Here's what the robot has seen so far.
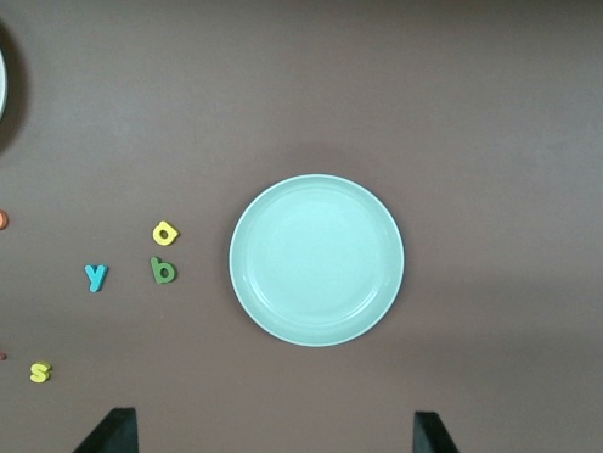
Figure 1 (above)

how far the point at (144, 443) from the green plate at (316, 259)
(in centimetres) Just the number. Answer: 32.6
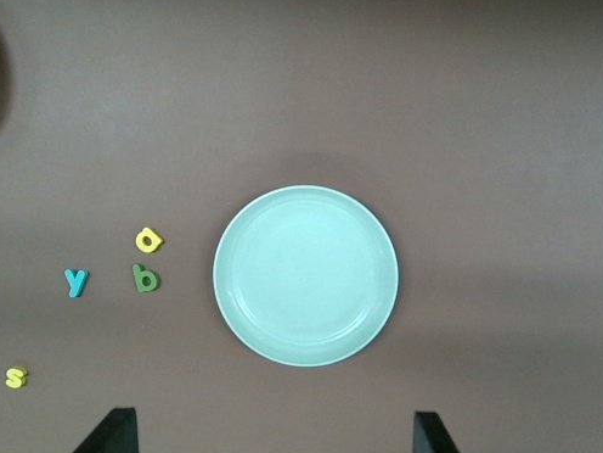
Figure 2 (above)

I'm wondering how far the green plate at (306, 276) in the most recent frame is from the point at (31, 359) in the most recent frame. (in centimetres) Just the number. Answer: 35.0
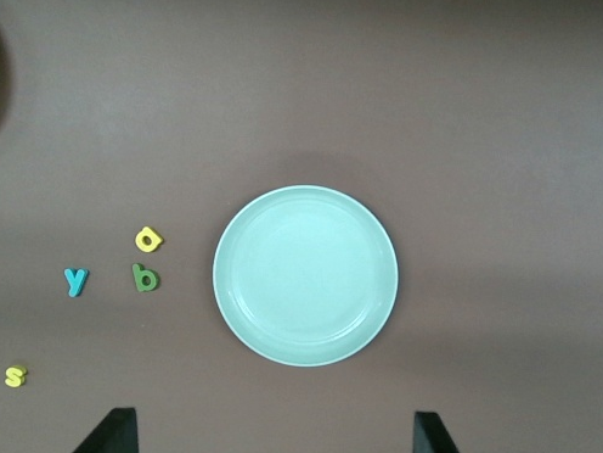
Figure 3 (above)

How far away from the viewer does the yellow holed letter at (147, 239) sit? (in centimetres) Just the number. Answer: 53.9
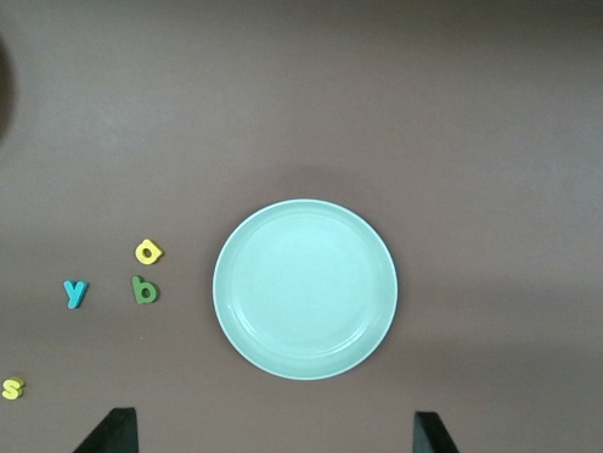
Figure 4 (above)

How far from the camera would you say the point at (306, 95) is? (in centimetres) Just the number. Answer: 51.4
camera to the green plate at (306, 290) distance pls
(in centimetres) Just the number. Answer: 52.4
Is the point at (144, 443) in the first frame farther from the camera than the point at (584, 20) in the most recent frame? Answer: yes
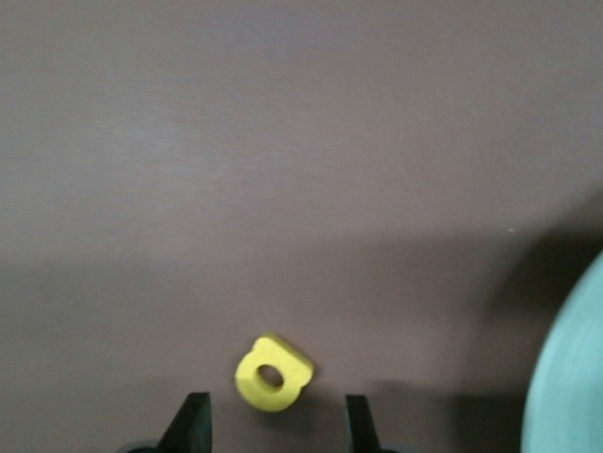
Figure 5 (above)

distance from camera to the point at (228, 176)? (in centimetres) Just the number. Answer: 17.9
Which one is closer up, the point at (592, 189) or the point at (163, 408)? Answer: point at (592, 189)
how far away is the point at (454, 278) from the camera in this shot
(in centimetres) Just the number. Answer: 16.7
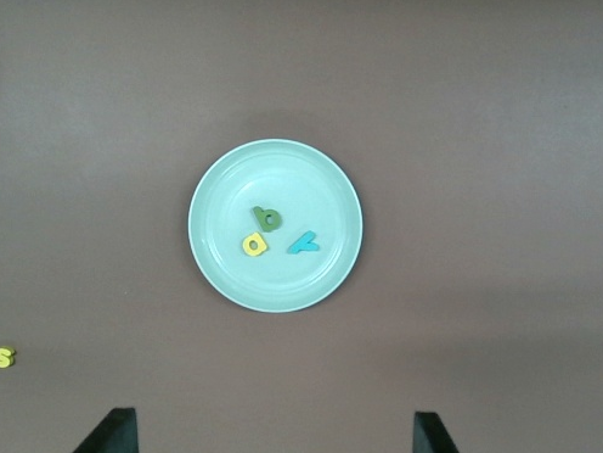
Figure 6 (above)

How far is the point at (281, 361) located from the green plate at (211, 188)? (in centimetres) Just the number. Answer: 22.7
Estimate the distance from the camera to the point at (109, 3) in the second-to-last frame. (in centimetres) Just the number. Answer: 18.4
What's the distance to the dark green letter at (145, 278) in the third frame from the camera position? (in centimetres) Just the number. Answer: 54.2
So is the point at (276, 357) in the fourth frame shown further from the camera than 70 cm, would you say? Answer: no
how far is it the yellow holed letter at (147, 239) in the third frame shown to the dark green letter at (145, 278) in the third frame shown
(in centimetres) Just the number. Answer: 4.5
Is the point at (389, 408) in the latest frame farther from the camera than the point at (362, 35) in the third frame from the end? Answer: yes
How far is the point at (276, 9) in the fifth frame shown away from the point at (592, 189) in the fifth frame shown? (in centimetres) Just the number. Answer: 12.8
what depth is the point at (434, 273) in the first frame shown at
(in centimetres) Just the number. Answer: 55.7
